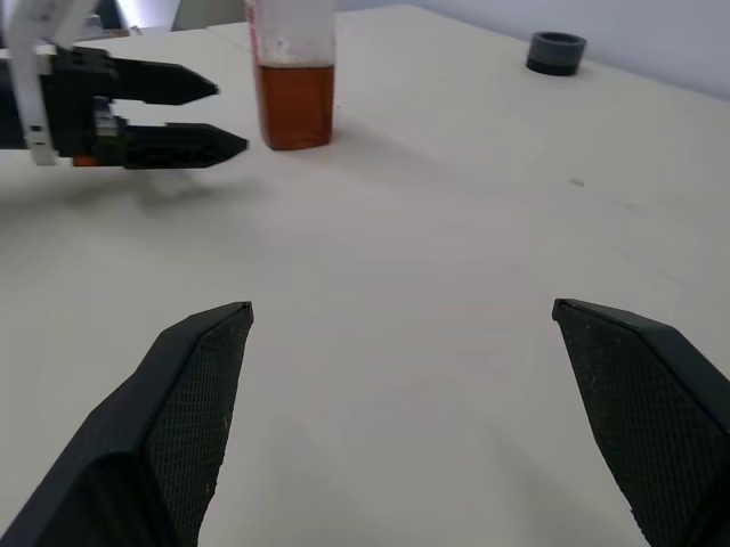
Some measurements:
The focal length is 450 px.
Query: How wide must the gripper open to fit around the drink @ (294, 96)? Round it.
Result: 0.06 meters
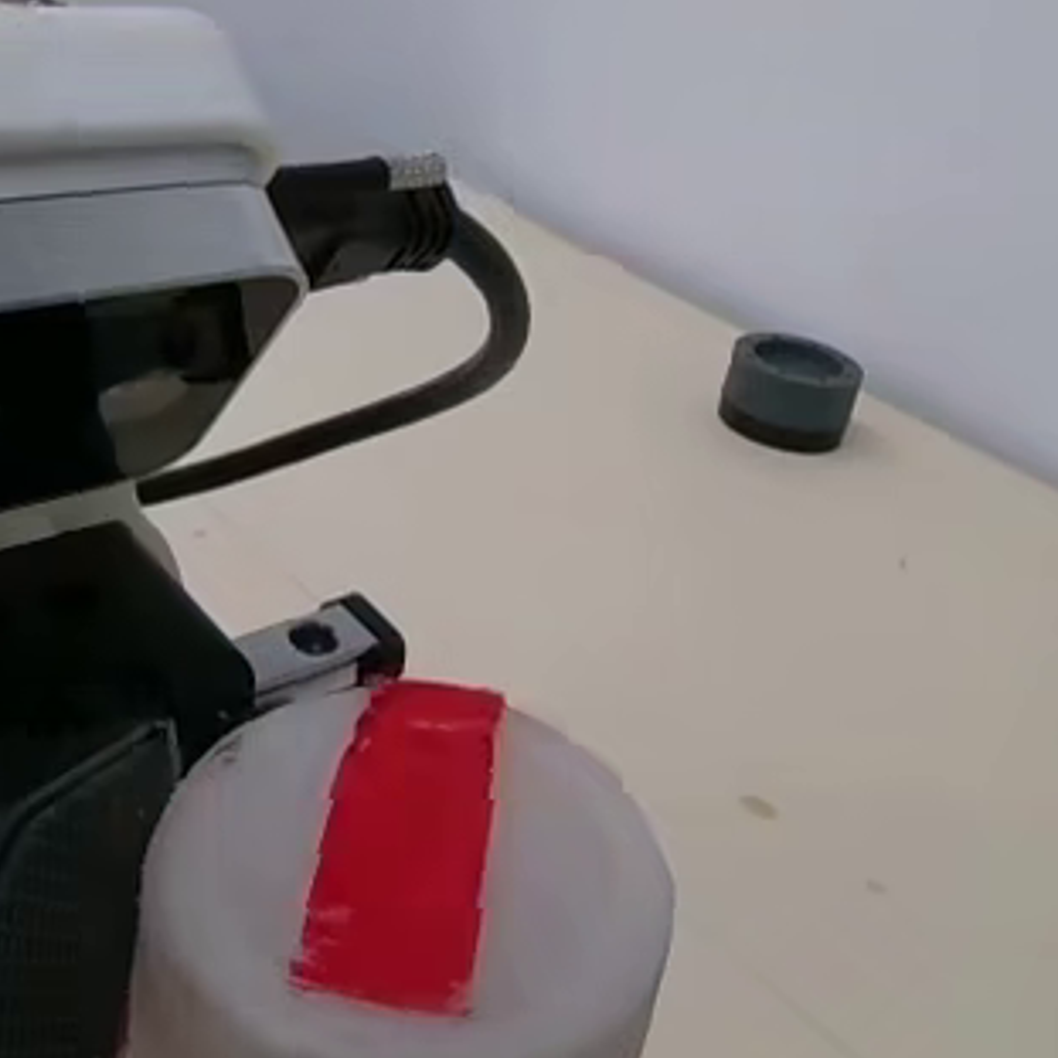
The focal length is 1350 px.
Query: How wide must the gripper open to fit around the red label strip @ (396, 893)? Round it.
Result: 0.01 meters
